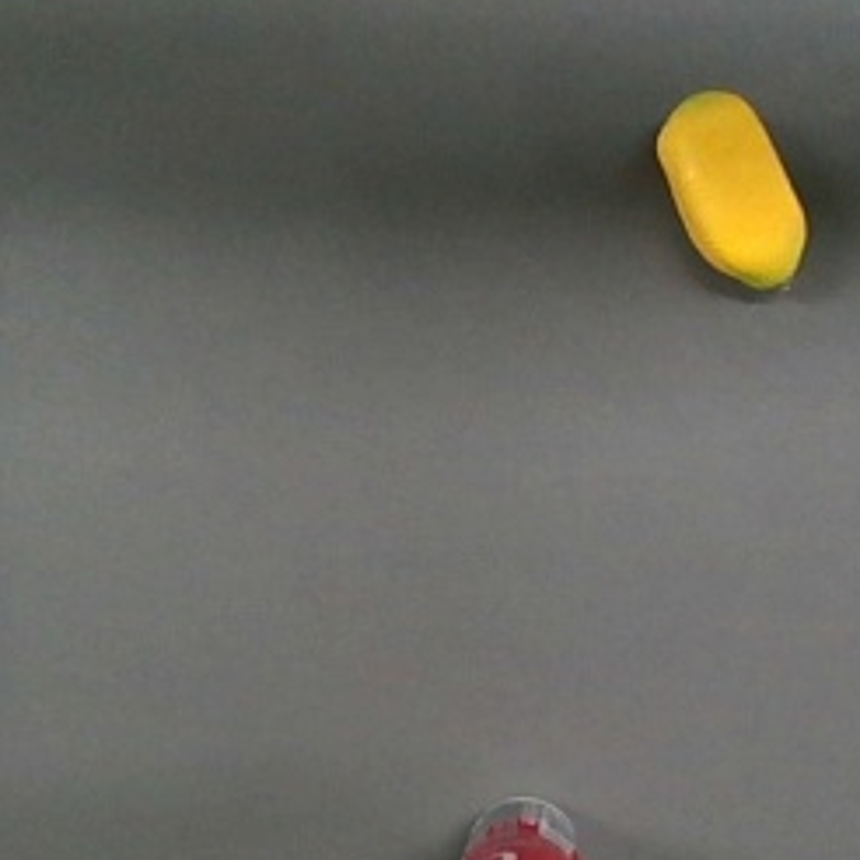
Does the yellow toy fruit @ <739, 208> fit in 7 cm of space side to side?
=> Yes.
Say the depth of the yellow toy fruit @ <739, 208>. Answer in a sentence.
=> I'd say 54.7 cm.
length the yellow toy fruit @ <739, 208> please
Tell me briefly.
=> Around 8.5 cm, longest side.
